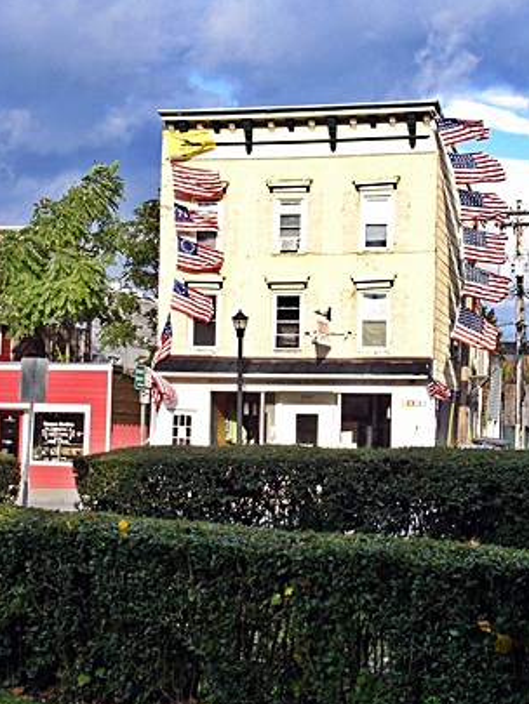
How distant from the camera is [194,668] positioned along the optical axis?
669cm

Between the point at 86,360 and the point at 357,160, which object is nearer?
the point at 357,160

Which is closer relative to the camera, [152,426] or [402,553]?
[402,553]

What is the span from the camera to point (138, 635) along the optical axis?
22.0 ft

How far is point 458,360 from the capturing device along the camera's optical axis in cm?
4127

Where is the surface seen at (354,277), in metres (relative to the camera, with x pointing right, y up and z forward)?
(2.93, 2.45, 35.22)

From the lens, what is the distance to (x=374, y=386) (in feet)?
114

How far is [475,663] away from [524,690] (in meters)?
0.30

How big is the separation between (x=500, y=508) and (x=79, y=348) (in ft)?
115

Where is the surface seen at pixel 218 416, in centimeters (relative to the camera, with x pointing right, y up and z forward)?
(-155, -217, 3637)

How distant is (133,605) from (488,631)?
2197 millimetres

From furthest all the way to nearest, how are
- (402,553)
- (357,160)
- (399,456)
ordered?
(357,160) > (399,456) > (402,553)

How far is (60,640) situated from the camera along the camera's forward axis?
22.9 feet

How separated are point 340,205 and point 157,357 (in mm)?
7867

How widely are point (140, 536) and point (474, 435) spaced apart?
43.0 metres

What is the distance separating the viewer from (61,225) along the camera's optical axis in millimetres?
41697

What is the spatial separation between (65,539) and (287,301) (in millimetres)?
29141

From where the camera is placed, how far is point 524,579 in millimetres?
5949

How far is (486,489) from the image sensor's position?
1263 centimetres

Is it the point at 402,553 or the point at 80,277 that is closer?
the point at 402,553

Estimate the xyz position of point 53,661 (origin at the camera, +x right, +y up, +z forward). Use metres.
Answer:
(-1.38, -2.02, 7.07)

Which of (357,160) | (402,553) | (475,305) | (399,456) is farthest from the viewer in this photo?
(475,305)

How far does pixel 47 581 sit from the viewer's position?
705 cm
